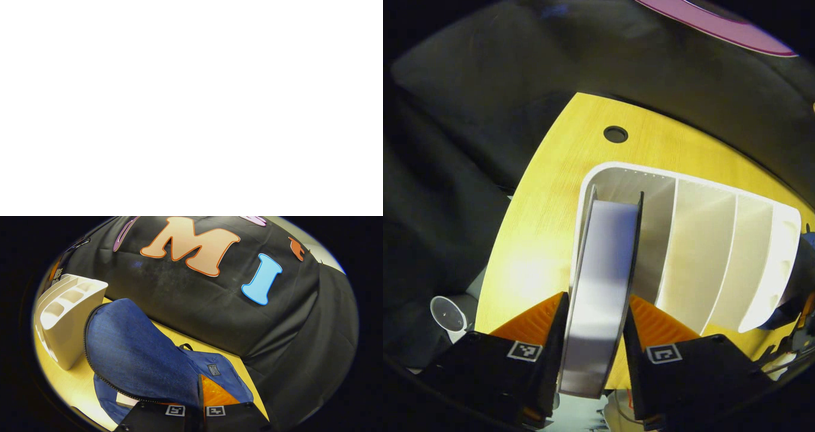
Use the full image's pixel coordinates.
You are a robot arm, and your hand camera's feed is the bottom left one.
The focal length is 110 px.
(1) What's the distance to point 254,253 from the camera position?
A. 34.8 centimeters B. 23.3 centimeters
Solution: A
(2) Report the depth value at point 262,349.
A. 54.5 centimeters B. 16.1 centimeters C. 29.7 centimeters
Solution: A
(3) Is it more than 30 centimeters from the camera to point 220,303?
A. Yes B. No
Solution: A
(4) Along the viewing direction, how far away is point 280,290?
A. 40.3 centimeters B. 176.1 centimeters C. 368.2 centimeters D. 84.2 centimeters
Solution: A
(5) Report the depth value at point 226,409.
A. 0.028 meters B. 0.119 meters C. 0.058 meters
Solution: C
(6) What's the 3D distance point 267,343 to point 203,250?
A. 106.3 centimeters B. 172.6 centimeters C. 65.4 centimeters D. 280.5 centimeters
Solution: C
